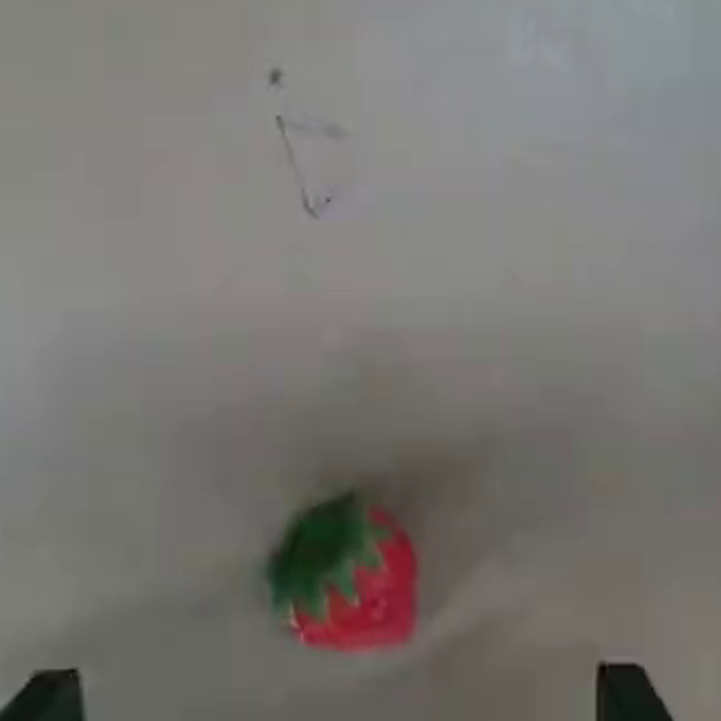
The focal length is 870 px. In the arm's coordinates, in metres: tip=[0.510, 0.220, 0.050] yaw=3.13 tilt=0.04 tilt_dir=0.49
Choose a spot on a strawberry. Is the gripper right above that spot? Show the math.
Strawberry: at (344, 564)
Where the gripper would land: (358, 616)
Error right in the image ≈ -0.002 m
Error up in the image ≈ 0.011 m
Image right, in the arm's axes = (cos(yaw), sin(yaw)) = (cos(3.13), sin(3.13)) = (-1.000, 0.012)
Image up, in the arm's axes = (-sin(yaw), cos(yaw)) = (-0.012, -1.000)
Move = error right × image right + error up × image up = -0.002 × (-1.000, 0.012) + 0.011 × (-0.012, -1.000) = (0.002, -0.011) m
New position = tip + move = (0.510, 0.220) + (0.002, -0.011) = (0.512, 0.209) m
Distance to move = √(0.002² + (-0.011)²) = 0.011 m
Lined up (within 0.02 m)? 0.011 < 0.02, so yes
